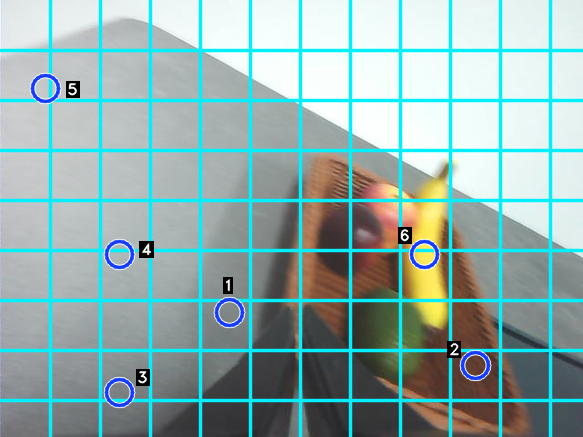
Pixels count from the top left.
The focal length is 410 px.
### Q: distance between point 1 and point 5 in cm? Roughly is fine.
29

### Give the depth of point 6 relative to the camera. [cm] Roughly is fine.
42

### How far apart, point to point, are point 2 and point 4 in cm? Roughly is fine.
29

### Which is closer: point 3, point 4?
point 3

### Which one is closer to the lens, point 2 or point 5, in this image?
point 2

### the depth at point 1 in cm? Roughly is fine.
31

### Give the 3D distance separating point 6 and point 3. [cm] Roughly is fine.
30

